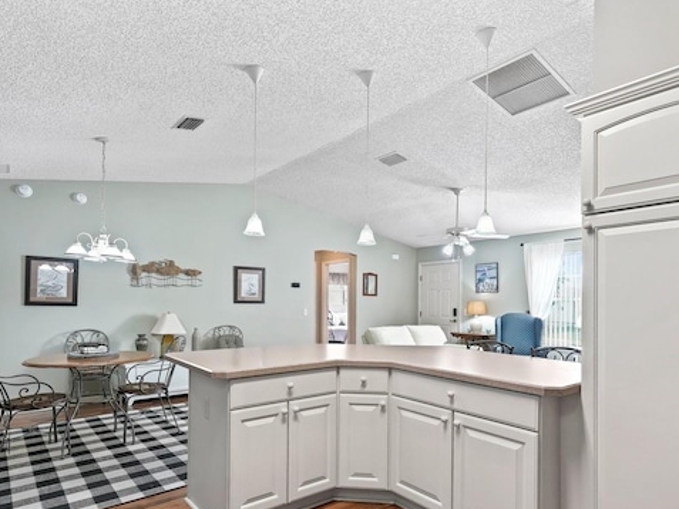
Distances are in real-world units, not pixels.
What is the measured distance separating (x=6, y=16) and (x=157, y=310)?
14.4 ft

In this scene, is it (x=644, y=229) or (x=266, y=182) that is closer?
(x=644, y=229)

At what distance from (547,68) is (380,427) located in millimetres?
2662

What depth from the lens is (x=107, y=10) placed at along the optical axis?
2.09 meters

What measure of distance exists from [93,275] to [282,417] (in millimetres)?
4076

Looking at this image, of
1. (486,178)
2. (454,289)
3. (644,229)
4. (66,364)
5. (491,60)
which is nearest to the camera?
(644,229)

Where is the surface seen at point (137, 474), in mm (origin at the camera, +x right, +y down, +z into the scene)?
(-1421, 1552, 3177)

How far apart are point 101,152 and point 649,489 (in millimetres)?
4451

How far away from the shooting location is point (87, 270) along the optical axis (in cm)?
552

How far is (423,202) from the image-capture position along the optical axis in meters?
6.69

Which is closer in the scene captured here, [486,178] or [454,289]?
[486,178]

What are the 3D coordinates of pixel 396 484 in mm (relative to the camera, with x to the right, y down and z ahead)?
(330, 1338, 2594)

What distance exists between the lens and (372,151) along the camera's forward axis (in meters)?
5.28

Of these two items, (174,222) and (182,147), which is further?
(174,222)

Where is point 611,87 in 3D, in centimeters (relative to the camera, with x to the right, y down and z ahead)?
(126, -77, 219)

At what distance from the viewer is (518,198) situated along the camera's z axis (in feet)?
19.5

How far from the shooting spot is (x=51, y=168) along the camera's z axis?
4.62 meters

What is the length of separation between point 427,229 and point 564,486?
613 centimetres

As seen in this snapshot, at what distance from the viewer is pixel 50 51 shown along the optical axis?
2.35 m

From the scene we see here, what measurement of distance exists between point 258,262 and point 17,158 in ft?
10.9

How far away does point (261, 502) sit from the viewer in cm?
238

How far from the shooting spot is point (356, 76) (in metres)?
3.07

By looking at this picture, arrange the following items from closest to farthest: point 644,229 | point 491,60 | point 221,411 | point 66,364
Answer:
point 644,229 → point 221,411 → point 491,60 → point 66,364
